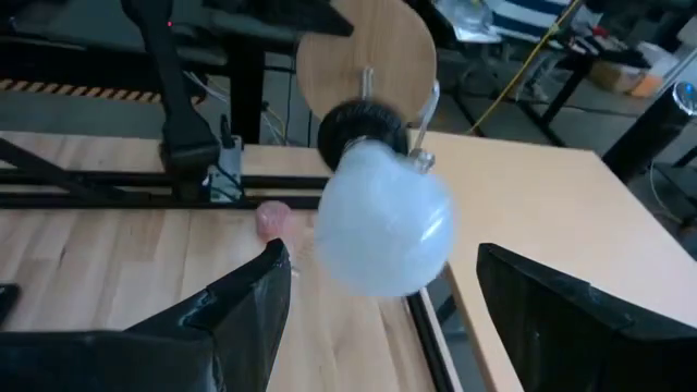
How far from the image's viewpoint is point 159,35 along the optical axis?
49.7cm

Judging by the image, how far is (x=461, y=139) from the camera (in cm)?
106.9

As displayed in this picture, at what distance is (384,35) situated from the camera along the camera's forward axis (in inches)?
13.07

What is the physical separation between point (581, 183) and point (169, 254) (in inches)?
43.59

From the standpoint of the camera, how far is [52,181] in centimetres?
53.3

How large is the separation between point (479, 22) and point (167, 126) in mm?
1941

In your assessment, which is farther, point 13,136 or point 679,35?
point 679,35

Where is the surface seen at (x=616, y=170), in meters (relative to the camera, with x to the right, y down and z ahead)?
(1.079, -0.116, 1.450)

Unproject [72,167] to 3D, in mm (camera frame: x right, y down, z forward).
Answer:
(-515, -57, 638)

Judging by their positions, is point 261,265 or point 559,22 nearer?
point 261,265

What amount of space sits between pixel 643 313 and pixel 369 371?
51.1 centimetres

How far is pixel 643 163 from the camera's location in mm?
1397

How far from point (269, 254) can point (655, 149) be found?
1.720 meters

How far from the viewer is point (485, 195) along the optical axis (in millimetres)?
903

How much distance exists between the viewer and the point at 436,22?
2.009 meters

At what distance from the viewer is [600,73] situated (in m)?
4.278

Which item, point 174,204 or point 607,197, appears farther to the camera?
point 607,197
